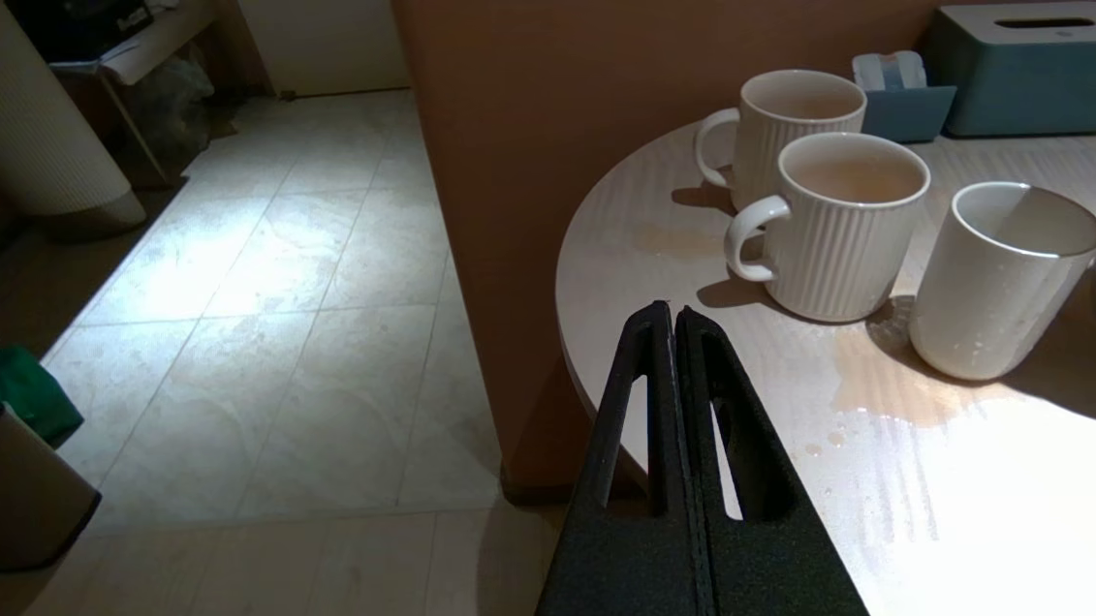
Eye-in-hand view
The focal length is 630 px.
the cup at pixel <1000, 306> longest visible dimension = 120 mm.
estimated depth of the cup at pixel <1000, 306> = 348 mm.
